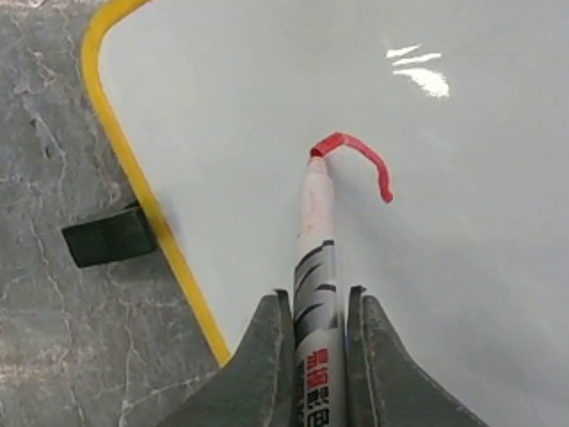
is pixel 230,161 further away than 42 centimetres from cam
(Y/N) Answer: N
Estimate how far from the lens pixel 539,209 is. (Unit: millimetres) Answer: 169 millimetres
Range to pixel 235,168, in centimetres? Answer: 20.8 centimetres
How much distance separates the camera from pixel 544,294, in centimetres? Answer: 17.3 centimetres
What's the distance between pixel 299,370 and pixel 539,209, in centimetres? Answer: 8.9 centimetres
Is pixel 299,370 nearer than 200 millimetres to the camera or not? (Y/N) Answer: Y
